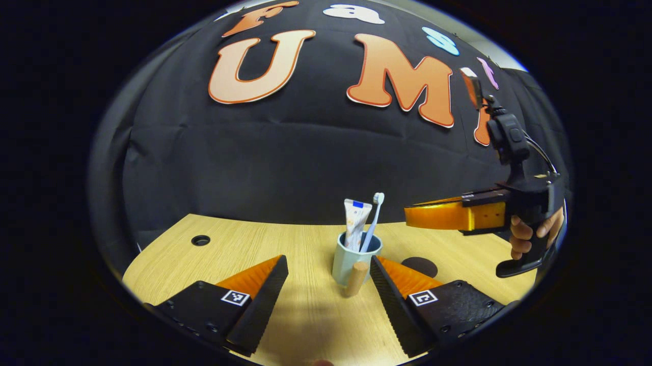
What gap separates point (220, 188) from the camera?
431 millimetres

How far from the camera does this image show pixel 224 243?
346 millimetres

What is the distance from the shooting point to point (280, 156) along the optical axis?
1.362 feet

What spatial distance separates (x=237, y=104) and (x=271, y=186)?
0.29m

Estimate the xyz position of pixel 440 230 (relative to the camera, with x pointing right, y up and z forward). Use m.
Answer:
(0.428, -0.187, 0.474)

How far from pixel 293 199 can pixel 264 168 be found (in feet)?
0.44

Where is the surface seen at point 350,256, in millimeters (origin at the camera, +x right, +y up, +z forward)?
(40, -126, 234)

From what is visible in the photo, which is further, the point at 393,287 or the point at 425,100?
the point at 425,100

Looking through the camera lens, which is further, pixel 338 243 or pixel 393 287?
pixel 338 243

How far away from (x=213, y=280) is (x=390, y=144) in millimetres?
580

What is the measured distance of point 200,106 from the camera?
32.7cm

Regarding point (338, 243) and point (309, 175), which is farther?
point (309, 175)

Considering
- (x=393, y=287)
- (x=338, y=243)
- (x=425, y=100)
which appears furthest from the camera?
(x=425, y=100)

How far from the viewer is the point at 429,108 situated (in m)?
0.37

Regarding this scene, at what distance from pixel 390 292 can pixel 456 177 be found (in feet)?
2.09

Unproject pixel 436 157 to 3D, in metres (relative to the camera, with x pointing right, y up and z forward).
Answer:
(0.374, 0.111, 0.452)

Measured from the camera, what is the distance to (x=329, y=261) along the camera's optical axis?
0.34m

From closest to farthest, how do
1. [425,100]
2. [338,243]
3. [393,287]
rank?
[393,287]
[338,243]
[425,100]

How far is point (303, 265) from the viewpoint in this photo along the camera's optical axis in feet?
1.04

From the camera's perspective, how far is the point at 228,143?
15.14 inches

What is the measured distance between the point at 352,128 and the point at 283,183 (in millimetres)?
253

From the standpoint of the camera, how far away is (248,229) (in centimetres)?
44.0

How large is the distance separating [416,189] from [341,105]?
38.8 centimetres
